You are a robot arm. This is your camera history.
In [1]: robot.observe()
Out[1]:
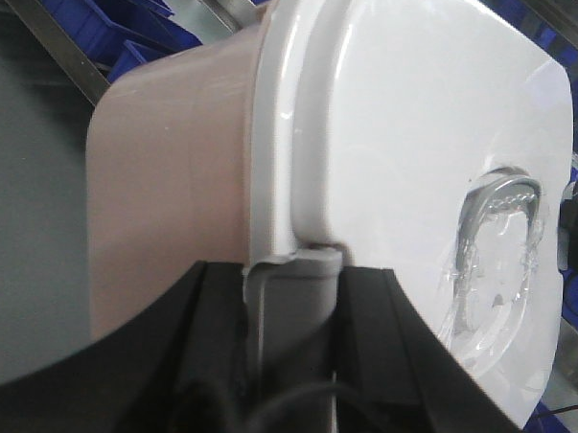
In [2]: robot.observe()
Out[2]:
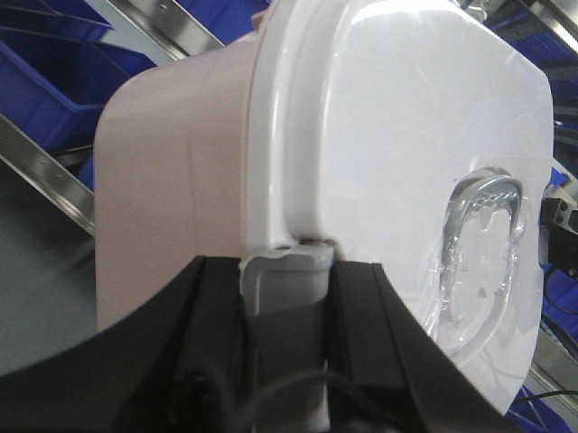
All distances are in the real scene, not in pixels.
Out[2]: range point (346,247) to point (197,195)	46 millimeters.
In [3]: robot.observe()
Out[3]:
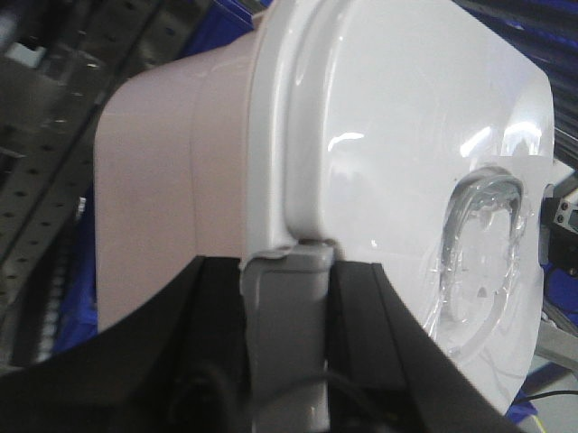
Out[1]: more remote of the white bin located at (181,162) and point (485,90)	Point (485,90).
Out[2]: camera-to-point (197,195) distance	131 millimeters.
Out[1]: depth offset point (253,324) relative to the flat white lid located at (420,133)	-46 millimeters.
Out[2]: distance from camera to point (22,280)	1049 millimeters.
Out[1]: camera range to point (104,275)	169 millimeters.
